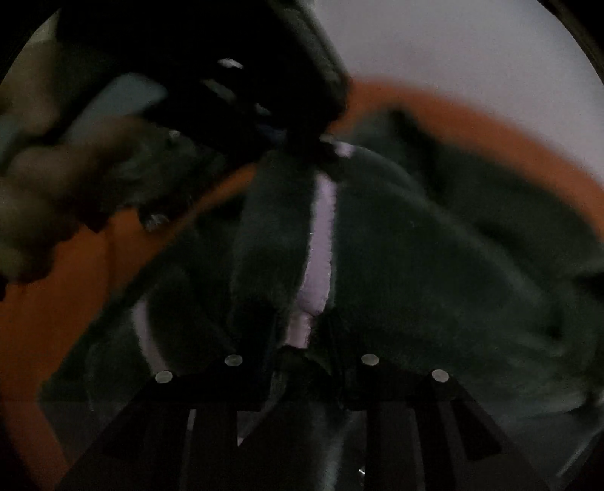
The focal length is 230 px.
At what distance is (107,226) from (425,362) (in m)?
0.472

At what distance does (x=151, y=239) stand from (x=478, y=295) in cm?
38.1

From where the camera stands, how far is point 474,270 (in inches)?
5.56

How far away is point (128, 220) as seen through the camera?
301mm

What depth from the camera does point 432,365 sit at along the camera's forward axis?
0.118m

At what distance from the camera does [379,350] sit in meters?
0.128

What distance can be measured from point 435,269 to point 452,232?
35 millimetres

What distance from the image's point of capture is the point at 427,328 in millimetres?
132

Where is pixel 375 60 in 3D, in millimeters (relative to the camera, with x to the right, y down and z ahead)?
(268, -697, 590)

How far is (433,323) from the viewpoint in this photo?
13.2cm

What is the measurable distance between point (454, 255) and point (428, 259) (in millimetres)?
24

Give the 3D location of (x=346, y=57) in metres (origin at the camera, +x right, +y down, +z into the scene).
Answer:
(0.172, -0.737, 0.632)

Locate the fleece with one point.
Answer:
(433, 264)

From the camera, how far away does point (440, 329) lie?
12.9 centimetres

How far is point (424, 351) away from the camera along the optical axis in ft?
0.408
